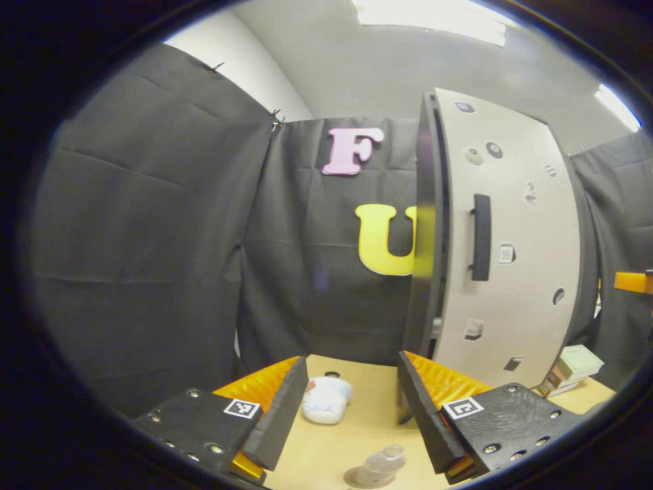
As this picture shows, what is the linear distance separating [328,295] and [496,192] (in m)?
0.77

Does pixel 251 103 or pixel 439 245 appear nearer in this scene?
pixel 439 245

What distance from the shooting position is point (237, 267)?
0.98 meters

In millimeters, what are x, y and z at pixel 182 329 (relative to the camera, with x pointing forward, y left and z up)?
(651, 573, -364)

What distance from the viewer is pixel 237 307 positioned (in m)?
0.96

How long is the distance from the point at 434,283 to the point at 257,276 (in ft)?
2.76

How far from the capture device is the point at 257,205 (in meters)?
1.05

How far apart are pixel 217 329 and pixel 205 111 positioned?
3.608ft

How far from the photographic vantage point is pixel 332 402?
0.42 meters

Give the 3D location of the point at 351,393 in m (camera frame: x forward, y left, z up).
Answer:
(0.483, -0.055, -0.483)

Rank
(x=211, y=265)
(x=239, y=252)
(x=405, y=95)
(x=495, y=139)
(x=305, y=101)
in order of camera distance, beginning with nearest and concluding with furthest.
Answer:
1. (x=495, y=139)
2. (x=211, y=265)
3. (x=239, y=252)
4. (x=405, y=95)
5. (x=305, y=101)

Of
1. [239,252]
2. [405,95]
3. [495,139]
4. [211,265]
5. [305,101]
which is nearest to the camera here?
[495,139]

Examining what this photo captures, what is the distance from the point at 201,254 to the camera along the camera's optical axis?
31.08 inches

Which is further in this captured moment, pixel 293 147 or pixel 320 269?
pixel 293 147

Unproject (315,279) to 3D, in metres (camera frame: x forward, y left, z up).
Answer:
(0.936, 0.048, -0.170)

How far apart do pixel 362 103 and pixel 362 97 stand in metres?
0.13

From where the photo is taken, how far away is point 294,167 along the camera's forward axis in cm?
107.3

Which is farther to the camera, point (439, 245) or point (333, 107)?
point (333, 107)

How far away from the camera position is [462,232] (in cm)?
32.3

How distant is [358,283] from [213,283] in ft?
2.04

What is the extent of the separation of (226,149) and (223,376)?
121.4cm

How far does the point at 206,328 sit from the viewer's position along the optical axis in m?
0.76

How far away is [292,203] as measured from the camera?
3.359 ft
